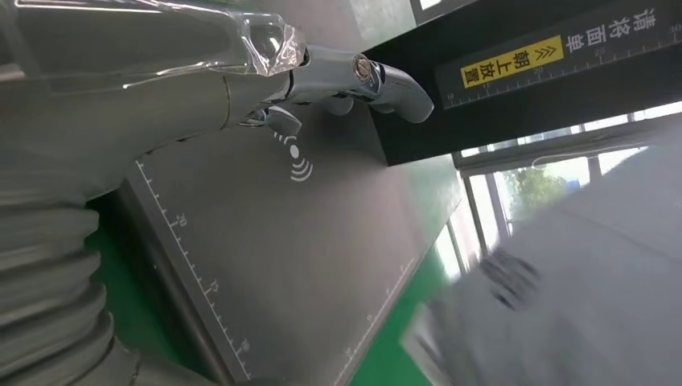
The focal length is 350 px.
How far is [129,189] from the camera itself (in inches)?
8.06
